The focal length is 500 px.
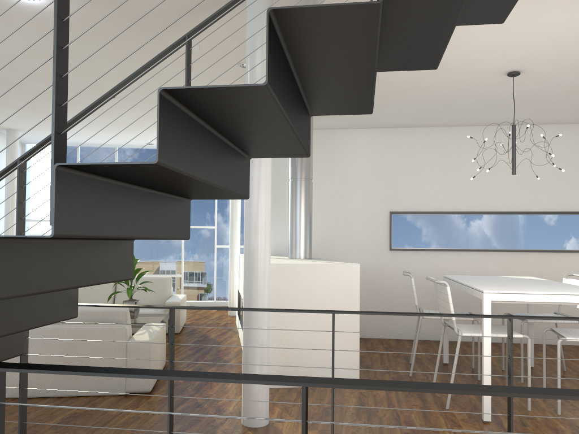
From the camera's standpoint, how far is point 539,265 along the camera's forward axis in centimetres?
501

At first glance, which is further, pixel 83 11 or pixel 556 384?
pixel 556 384

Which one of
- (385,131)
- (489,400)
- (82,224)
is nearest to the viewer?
(82,224)

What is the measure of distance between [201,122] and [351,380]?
812mm

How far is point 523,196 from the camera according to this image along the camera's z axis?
199 inches

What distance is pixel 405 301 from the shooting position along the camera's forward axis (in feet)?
17.0

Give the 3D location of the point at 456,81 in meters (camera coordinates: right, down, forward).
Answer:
(1.24, -1.11, 3.72)

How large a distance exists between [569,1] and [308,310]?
2.02 meters

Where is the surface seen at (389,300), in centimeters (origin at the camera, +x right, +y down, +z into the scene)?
(104, 74, 521)

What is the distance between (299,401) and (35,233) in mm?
5823

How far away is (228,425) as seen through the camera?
269 cm

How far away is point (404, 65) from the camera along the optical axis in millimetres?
1893

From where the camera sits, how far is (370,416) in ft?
9.36

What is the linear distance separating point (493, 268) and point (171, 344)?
12.8ft

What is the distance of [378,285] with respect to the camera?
523 centimetres

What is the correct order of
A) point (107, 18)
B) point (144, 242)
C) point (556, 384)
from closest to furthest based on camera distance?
point (107, 18) < point (556, 384) < point (144, 242)

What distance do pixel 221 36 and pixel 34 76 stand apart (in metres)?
1.93

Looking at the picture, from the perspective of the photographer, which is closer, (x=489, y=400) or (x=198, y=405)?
(x=489, y=400)

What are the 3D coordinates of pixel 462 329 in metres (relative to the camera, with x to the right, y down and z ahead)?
(1.10, 0.63, 3.17)

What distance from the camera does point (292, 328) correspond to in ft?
11.2

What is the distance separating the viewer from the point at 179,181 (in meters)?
1.43

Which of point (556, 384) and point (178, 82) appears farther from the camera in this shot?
point (178, 82)

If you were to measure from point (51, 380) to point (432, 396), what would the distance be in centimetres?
243
